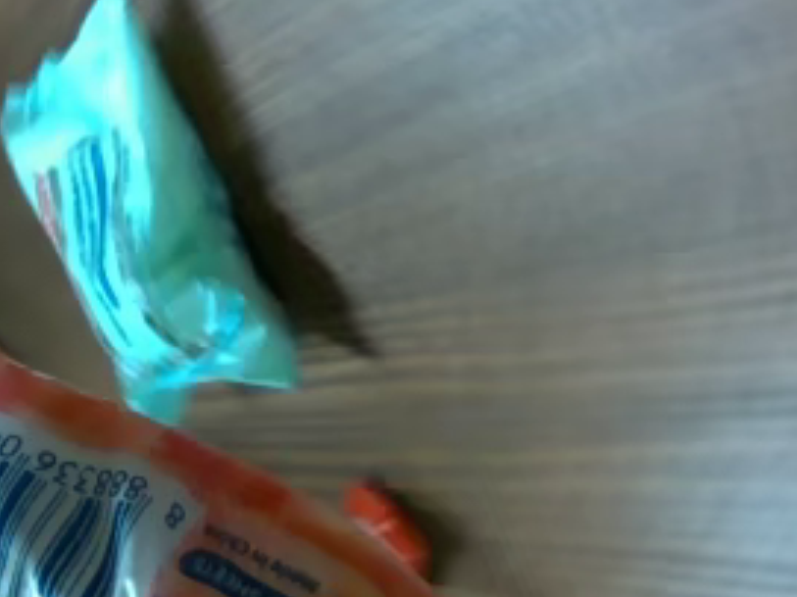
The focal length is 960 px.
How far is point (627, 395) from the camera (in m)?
0.22
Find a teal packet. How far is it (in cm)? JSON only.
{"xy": [124, 189], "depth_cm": 26.4}
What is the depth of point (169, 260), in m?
0.26
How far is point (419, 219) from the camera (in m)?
0.24
